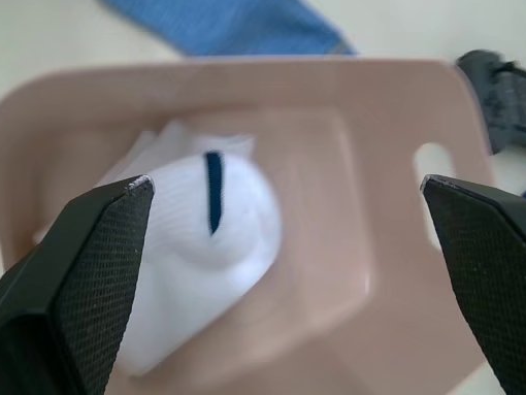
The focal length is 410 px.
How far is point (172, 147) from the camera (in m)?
0.223
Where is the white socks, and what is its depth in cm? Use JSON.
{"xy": [207, 240], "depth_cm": 20.7}
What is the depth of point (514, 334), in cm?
6.8
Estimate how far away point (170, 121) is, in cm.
23.0
